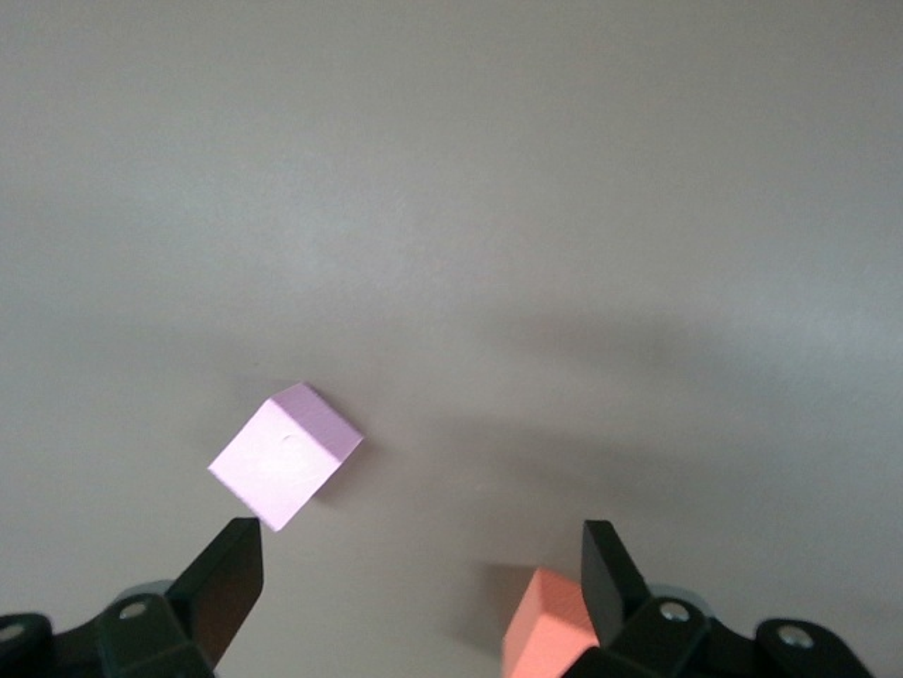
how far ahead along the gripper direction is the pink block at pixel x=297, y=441 17.3 centimetres or so.
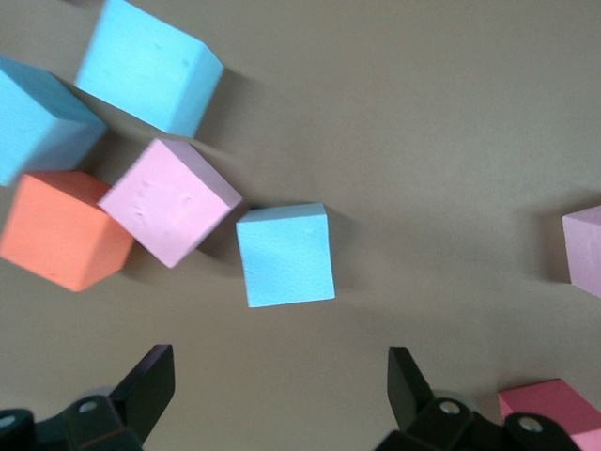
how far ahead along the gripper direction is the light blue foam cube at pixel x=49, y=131 7.7 centimetres or so.
